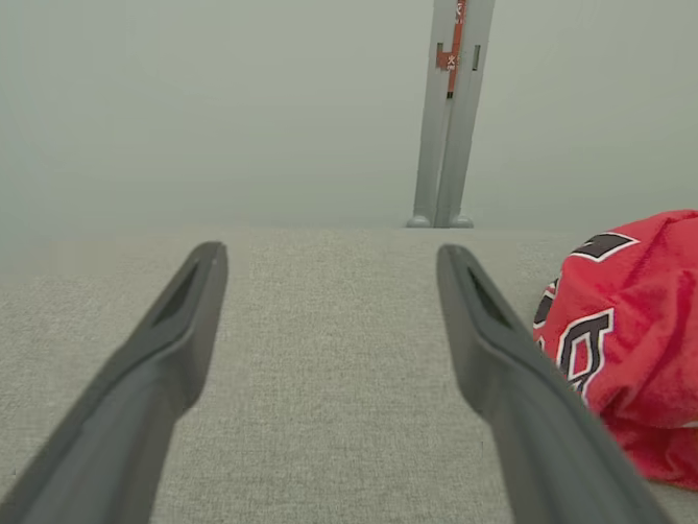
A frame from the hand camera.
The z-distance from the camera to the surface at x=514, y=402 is 0.076 metres.
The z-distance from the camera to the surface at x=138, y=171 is 0.740 metres.
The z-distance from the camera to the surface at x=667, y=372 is 0.240 metres.
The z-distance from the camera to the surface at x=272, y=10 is 0.652 metres.
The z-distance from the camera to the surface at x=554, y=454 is 0.068 metres.
